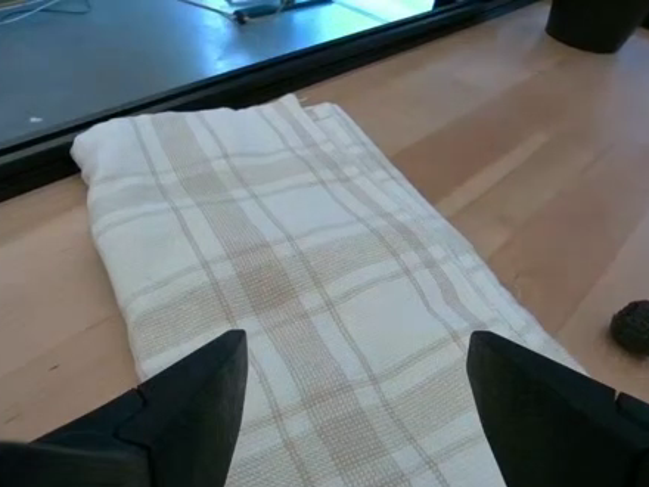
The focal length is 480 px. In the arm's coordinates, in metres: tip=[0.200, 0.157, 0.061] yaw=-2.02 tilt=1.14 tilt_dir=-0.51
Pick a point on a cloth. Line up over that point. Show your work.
Cloth: pixel (280, 312)
Spot straight below the gripper: (312, 486)
Offset right in the picture ≈ -0.015 m
Offset up in the picture ≈ 0.076 m
Picture right, in the arm's axes = (cos(yaw), sin(yaw)) = (cos(-2.02), sin(-2.02)) = (-0.434, -0.901)
Picture up, in the arm's axes = (-sin(yaw), cos(yaw)) = (0.901, -0.434)
Move = offset right * picture right + offset up * picture up = -0.015 * (-0.434, -0.901) + 0.076 * (0.901, -0.434) = (0.075, -0.019) m
Target = tip + move = (0.200, 0.157) + (0.075, -0.019) = (0.275, 0.138) m
Length of the move = sqrt(0.075^2 + (-0.019)^2) = 0.077 m
Lined up to begin with (within 0.02 m)? 0.077 >= 0.02, so no
